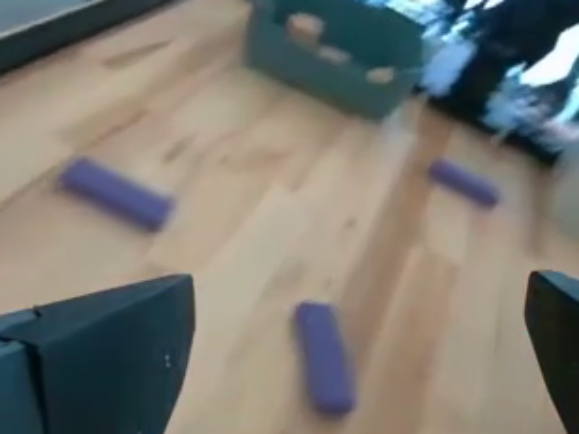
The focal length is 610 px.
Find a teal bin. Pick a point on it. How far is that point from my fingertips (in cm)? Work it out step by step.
Where the fingertips would meet: at (360, 301), depth: about 11.0 cm
Teal bin: at (370, 32), depth: about 73.1 cm
Ahead = object depth - fingertip depth = 73.1 - 11.0 = 62.1 cm
Right of the fingertips: about 6.9 cm
Down from the fingertips: about -21.5 cm
Distance = sqrt(ahead^2 + right^2 + down^2) = sqrt(62.1^2 + 6.9^2 + (-21.5)^2) = 66.1 cm
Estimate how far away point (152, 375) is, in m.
0.087
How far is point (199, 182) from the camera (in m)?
0.483
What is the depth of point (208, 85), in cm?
59.9
